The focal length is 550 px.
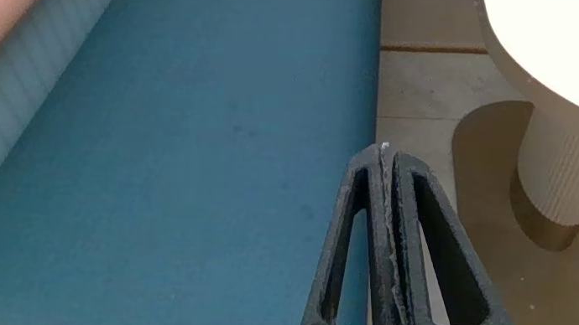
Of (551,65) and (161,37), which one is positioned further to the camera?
(161,37)

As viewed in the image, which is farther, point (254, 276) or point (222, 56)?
point (222, 56)

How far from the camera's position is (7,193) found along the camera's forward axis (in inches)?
29.92

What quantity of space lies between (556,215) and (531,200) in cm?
6.1

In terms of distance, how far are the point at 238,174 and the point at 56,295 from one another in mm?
261

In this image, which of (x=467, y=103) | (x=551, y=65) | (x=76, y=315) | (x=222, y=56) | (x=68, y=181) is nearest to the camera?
(x=551, y=65)

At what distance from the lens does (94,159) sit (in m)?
0.790

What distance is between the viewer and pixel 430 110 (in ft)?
4.912

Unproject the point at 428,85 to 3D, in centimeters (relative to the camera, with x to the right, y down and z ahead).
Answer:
(40.8, -22.6, 157.6)

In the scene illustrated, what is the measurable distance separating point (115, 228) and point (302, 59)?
0.413m

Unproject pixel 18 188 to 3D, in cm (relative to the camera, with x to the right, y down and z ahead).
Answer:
(-36.2, 3.5, 76.3)

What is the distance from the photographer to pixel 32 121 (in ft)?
2.842

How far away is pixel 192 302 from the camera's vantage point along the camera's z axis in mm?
611

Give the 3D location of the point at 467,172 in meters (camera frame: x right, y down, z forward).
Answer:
(0.430, 0.023, 1.280)

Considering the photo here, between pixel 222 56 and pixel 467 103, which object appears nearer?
pixel 222 56

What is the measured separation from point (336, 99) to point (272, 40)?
0.197m

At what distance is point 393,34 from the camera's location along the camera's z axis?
1740mm

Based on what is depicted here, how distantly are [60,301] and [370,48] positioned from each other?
627mm

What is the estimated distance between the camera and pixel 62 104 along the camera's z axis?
2.917 feet

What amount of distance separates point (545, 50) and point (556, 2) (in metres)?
0.075

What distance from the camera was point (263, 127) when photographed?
804 millimetres

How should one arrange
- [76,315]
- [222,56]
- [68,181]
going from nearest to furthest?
[76,315], [68,181], [222,56]

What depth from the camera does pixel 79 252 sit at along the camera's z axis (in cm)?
67.6
